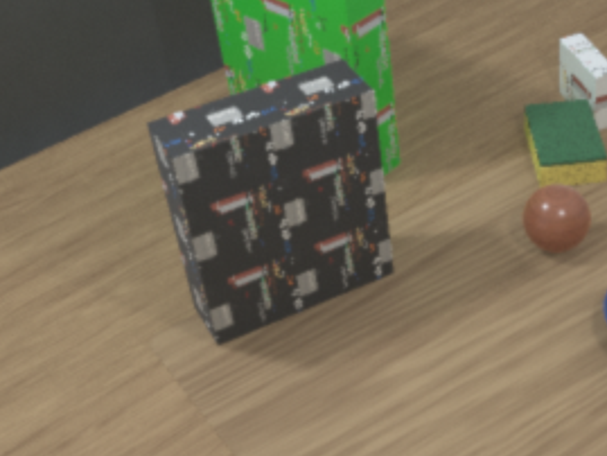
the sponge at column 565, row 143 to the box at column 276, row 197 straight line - 0.4 m
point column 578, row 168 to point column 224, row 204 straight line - 0.4 m
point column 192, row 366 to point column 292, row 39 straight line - 0.3 m
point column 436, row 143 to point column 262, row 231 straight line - 0.3 m
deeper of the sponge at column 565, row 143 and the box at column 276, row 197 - the sponge
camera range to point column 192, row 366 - 1.1 m
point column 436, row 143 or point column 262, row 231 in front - point column 262, row 231
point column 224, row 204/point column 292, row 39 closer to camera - point column 224, row 204
